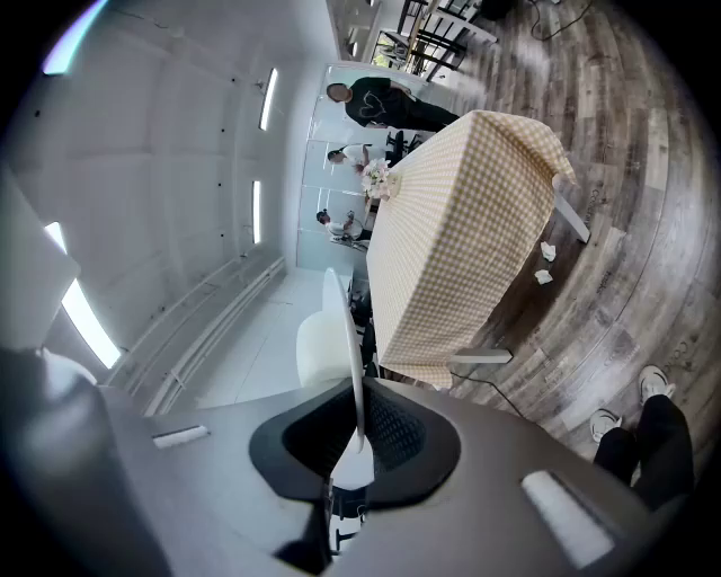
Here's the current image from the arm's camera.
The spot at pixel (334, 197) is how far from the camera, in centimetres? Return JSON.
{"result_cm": 387}
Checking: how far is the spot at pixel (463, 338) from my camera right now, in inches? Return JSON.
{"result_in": 21}
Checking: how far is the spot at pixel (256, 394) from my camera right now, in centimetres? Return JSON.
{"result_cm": 196}
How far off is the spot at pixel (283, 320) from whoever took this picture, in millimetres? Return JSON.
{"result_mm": 3223}
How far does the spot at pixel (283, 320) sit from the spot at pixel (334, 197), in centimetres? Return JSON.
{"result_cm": 310}
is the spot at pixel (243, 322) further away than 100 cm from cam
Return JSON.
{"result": true}
